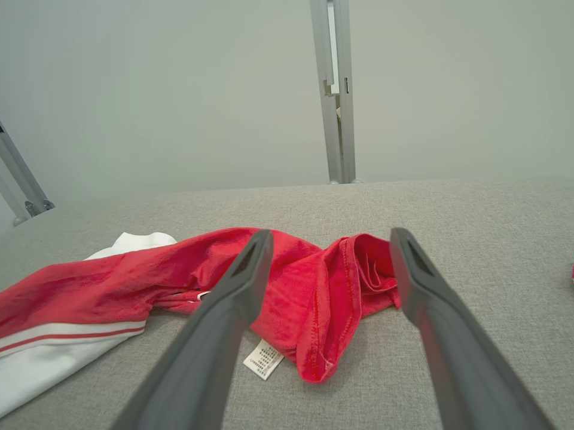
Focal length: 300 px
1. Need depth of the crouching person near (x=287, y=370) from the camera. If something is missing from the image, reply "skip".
skip
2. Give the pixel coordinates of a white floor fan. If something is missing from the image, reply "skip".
skip
